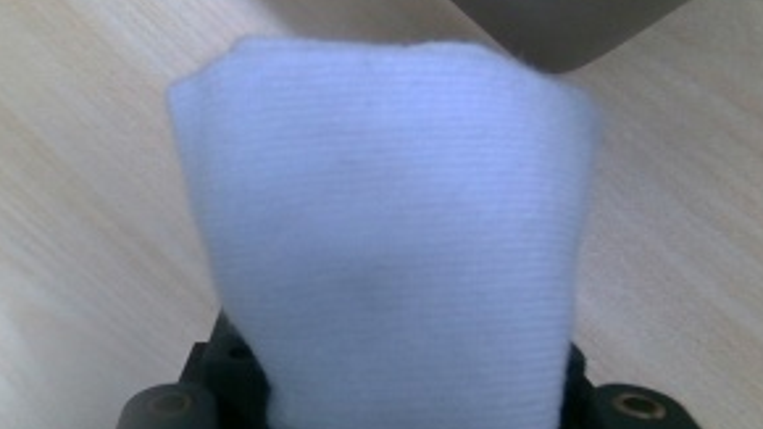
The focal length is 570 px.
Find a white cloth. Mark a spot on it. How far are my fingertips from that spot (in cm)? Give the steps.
Where the fingertips would meet: at (362, 309), depth ≈ 11.2 cm
White cloth: at (385, 161), depth ≈ 6.3 cm
Ahead = object depth − fingertip depth = 6.3 − 11.2 = -4.9 cm
Right of the fingertips ≈ -0.1 cm
Down from the fingertips ≈ -1.9 cm
Distance = √(ahead² + right² + down²) = √((-4.9)² + (-0.1)² + (-1.9)²) = 5.3 cm
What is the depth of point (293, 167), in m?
0.06
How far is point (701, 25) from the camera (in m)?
0.13
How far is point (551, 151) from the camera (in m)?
0.07
